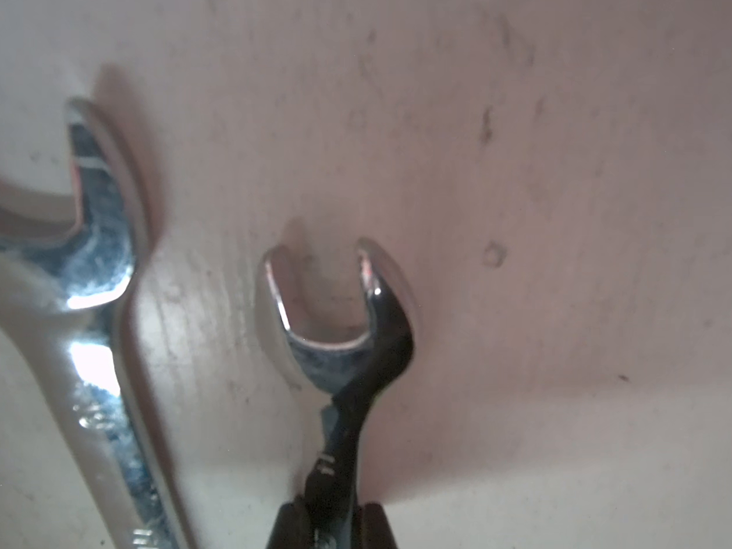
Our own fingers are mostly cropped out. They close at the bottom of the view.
To point directly at the small wrench seen at [334, 342], which way does the arm need to shift in the wrist camera view, upward or downward?
1. down
2. up
2.

To point directly at the bigger wrench seen at [83, 294], which way does the arm need to shift in the wrist camera view, upward or downward?
1. down
2. up
2.

Left or right of the claw is the bigger wrench seen at [83, 294]?
1. right
2. left
2.

